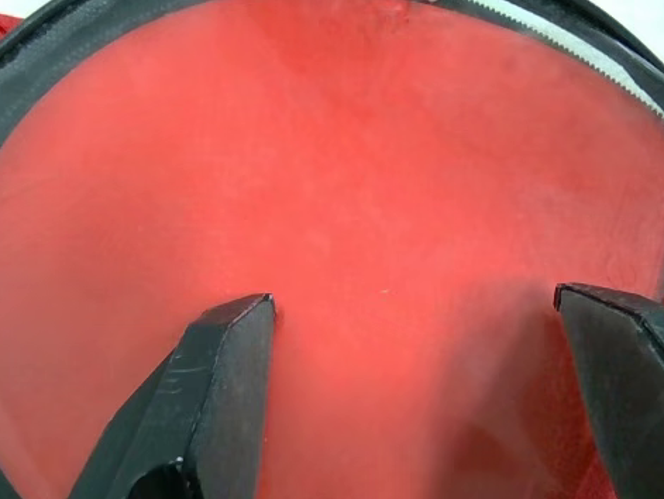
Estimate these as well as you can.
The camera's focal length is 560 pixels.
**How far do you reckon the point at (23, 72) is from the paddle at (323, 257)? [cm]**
Looks like 7.8 cm.

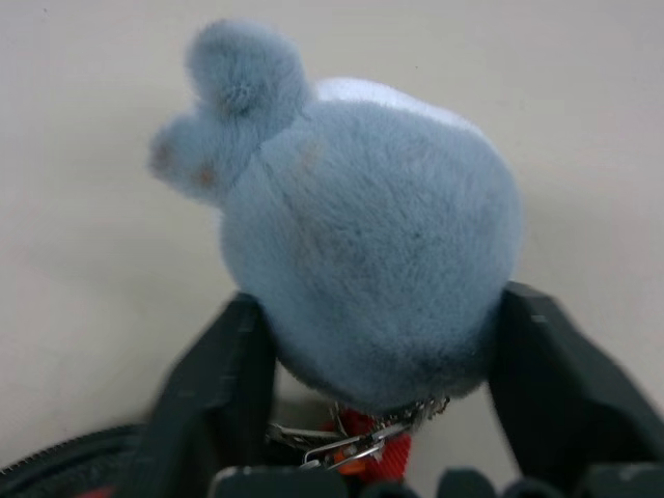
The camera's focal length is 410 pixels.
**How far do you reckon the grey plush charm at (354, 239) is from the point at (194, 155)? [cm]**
Looks like 3.8 cm.

